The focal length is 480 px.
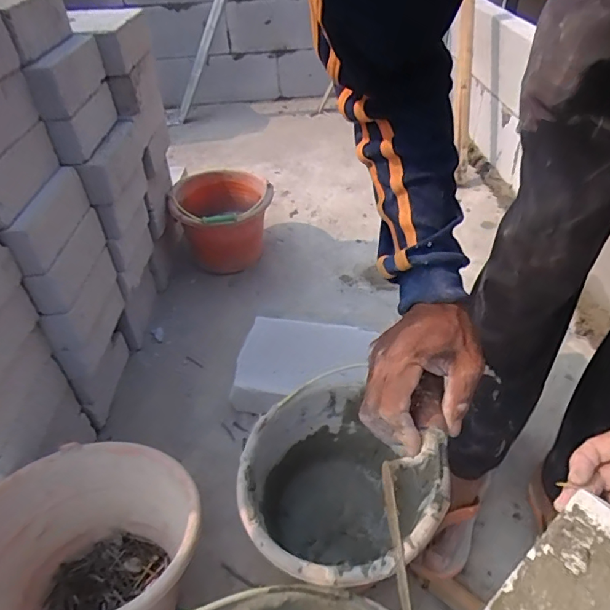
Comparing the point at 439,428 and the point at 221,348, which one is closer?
the point at 439,428

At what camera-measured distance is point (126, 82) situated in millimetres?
925

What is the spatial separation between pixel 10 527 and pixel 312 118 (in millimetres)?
2018

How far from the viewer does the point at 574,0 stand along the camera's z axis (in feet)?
1.48

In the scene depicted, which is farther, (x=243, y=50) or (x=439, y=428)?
(x=243, y=50)

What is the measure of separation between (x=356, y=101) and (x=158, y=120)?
817 mm

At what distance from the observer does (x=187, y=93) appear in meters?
2.23

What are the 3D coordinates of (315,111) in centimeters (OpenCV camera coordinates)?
(5.1, -92.2, 227.8)

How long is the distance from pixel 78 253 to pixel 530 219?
665mm

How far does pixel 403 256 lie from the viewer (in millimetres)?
419

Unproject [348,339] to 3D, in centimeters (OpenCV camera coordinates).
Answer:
(9.5, 7.6, 105.2)

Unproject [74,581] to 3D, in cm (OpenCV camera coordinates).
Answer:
(-34.3, 41.0, 70.9)

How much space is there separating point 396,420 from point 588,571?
154mm

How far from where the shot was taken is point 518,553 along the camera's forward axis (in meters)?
0.75

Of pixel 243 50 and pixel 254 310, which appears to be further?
pixel 243 50

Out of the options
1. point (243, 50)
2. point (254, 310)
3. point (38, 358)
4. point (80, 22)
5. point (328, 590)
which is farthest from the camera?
point (243, 50)

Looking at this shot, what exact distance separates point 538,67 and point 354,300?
78.4 centimetres

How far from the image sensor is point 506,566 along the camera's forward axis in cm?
73.3

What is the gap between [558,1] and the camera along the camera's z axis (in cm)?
47.1

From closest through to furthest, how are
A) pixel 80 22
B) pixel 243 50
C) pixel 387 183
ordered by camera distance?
pixel 387 183, pixel 80 22, pixel 243 50

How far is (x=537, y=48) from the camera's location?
0.49 m

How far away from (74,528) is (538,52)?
87.1cm

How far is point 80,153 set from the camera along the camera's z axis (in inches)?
31.44
